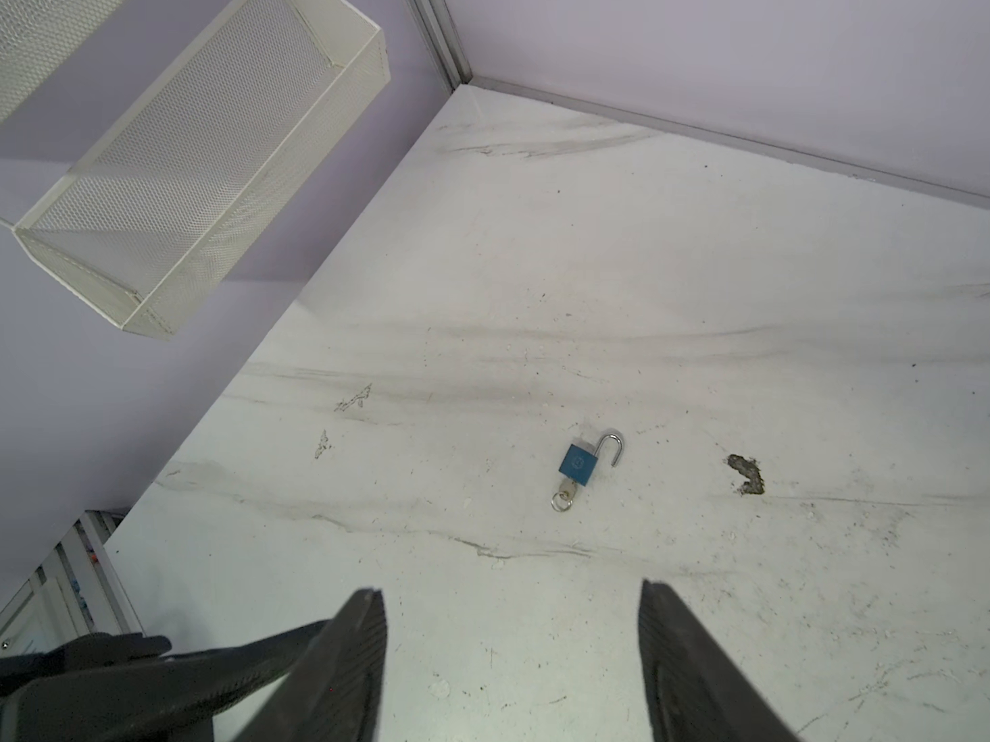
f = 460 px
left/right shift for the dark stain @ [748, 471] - Right by 18.6 centimetres.
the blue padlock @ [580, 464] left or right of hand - Right.
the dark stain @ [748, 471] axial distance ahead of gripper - 20.3 centimetres.
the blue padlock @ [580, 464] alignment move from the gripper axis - Right by 6.4 centimetres / down by 16.0 centimetres.
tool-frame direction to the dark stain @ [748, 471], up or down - Down.
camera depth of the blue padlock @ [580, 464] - 37.3 centimetres.
